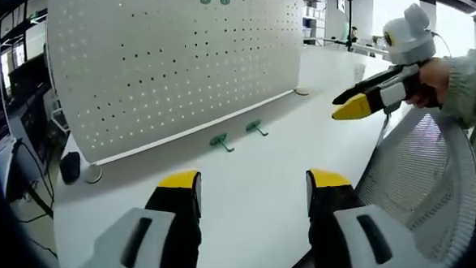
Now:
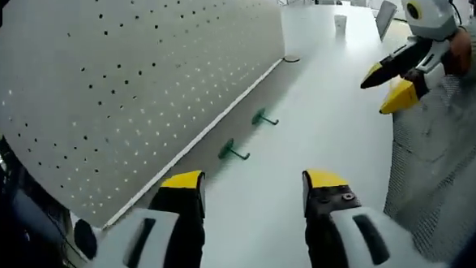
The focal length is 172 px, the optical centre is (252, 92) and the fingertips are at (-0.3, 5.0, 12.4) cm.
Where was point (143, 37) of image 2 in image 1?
[181, 38]
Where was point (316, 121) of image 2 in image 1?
[299, 141]
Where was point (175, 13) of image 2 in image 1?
[212, 27]
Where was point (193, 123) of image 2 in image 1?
[200, 114]
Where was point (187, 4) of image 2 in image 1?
[223, 23]
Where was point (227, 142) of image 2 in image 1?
[220, 135]
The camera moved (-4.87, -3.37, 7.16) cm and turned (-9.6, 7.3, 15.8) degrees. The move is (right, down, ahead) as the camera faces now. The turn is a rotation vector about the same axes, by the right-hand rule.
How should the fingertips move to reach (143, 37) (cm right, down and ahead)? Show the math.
In image 1: (181, 38)
Lens distortion: too large to triangulate
Estimated depth: about 20.5 cm
Right of the camera: about -15.9 cm
Down from the camera: about -7.9 cm
From the fingertips = (right, down, depth) - fingertips = (-15.9, -7.9, 20.5) - (-0.3, 5.0, 12.4) = (-15.6, -12.9, 8.1) cm
Between the fingers? no
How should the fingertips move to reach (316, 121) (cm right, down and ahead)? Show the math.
In image 1: (299, 141)
Lens distortion: small
With the camera's turn undone = (299, 141) rotated by (9.6, -7.3, -15.8) degrees = (282, 100)
Parallax in x = 282 - 316 = -34 px
Pixels from centre = 282 - 252 = 30 px
Depth = (focal length * move right - pixels from centre * move ahead) / parallax = (172 * (-4.87) - 30 * 7.16) / (-34) = (-837.64 - 214.8) / (-34) = -1052.44 / (-34) = 31.0 cm
Right of the camera: about 12.3 cm
Down from the camera: about 5.6 cm
From the fingertips = (right, down, depth) - fingertips = (12.3, 5.6, 31.0) - (-0.3, 5.0, 12.4) = (12.6, 0.6, 18.6) cm
Between the fingers? no
